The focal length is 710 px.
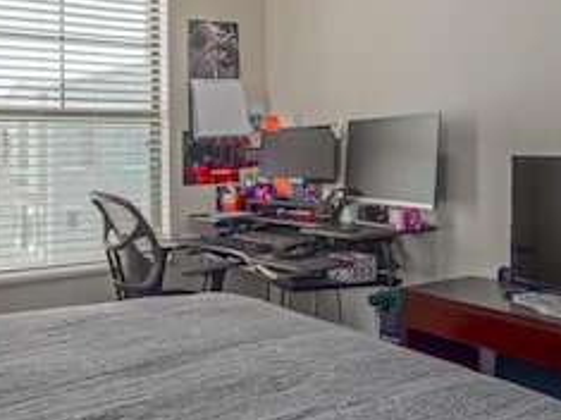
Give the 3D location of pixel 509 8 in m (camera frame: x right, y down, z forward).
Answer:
(0.92, -0.83, 2.93)

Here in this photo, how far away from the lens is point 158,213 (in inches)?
156

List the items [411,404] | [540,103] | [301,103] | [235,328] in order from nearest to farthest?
[411,404]
[235,328]
[540,103]
[301,103]

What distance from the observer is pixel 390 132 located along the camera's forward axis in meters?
3.29

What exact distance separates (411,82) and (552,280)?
1.16 meters

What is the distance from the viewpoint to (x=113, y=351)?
1.60 meters

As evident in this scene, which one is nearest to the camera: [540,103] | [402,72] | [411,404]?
[411,404]

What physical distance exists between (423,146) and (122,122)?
5.41ft

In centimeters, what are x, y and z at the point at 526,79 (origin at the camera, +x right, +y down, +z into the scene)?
(96, -53, 290)

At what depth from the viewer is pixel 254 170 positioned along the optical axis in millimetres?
4235

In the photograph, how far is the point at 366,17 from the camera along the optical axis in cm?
360

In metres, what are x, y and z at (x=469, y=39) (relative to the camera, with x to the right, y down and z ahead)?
(0.80, -0.75, 3.11)

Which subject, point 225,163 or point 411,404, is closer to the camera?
point 411,404

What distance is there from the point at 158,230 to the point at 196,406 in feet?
8.93

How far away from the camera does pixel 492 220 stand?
3.10m

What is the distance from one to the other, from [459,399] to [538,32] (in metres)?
1.92

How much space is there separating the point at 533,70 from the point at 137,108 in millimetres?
2035

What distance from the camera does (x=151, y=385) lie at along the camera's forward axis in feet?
4.62

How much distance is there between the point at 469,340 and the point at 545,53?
1141mm

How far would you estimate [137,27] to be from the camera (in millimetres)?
3802

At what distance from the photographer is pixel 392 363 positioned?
5.16ft

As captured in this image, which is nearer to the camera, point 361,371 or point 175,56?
point 361,371

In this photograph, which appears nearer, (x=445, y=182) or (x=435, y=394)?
(x=435, y=394)
